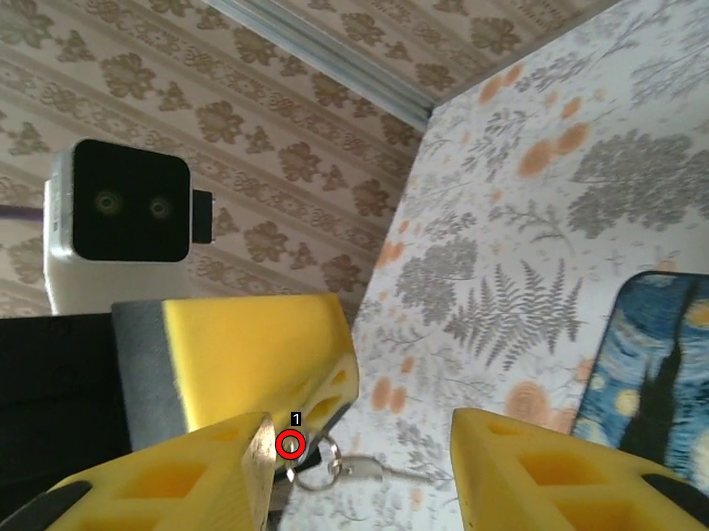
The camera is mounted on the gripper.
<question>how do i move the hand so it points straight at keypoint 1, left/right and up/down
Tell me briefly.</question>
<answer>Approximately 19 mm to the left and 19 mm down.</answer>
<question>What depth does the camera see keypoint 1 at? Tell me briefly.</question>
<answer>113 mm, roughly.</answer>
